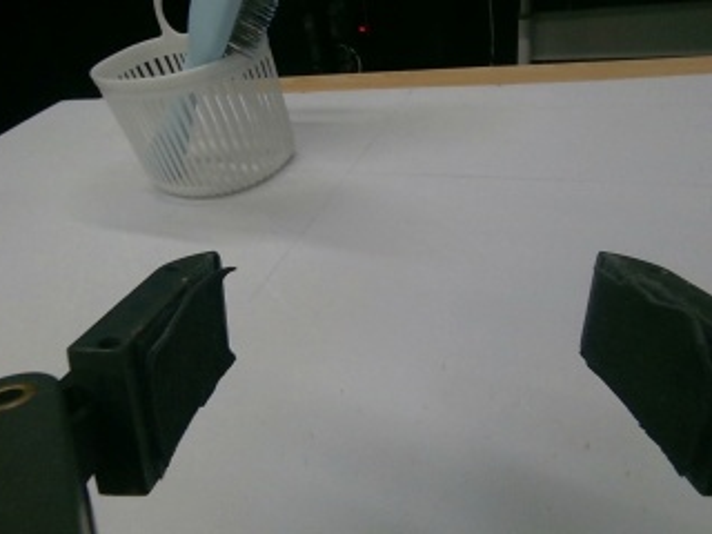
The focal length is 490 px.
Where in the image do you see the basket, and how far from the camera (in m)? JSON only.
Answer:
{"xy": [196, 132], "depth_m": 0.326}

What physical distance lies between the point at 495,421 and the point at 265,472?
0.298 feet

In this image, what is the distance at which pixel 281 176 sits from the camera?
37.0 centimetres

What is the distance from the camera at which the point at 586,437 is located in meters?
0.17

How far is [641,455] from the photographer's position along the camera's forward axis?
0.16m

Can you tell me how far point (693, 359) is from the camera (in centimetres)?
7.0

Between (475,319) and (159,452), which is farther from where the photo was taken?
(475,319)

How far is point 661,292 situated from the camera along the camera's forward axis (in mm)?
78

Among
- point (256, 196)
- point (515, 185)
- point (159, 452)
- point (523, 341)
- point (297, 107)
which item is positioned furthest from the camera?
point (297, 107)

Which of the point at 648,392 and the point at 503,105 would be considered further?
the point at 503,105

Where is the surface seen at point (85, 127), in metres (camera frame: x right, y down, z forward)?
(-0.313, -0.161, 0.564)

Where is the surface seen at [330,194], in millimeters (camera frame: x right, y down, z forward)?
(-17, -50, 336)

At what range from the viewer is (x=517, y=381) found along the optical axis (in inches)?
7.68

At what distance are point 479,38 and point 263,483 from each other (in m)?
1.75

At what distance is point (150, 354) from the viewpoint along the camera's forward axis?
0.228 ft

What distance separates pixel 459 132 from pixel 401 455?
261mm

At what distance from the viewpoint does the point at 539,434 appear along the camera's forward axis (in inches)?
6.95

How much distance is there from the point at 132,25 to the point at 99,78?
1295 mm
